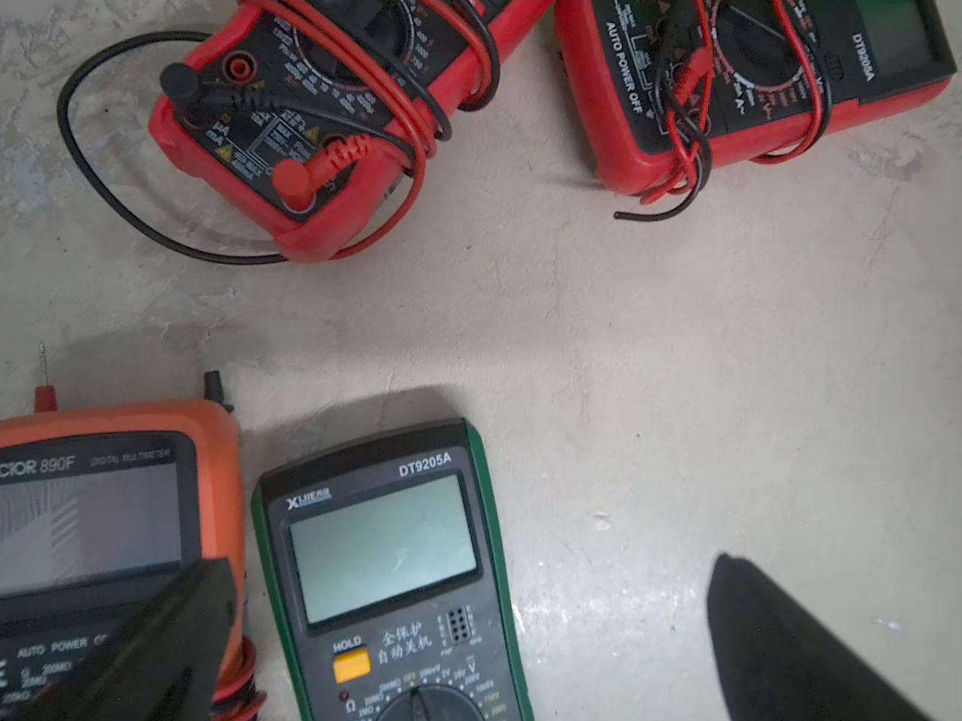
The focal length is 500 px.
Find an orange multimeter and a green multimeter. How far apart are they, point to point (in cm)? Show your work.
Orange multimeter: at (86, 501), depth ~ 15.2 cm
Green multimeter: at (374, 519), depth ~ 18.0 cm
Gap across the image ~ 8.3 cm
Depth gap = 18.0 - 15.2 = 2.8 cm
Straight-line distance = sqrt(gap across the image**2 + depth gap**2) = sqrt(8.3**2 + 2.8**2) = 8.8 cm
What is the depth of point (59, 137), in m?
0.198
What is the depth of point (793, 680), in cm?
7.3
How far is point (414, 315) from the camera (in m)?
0.213
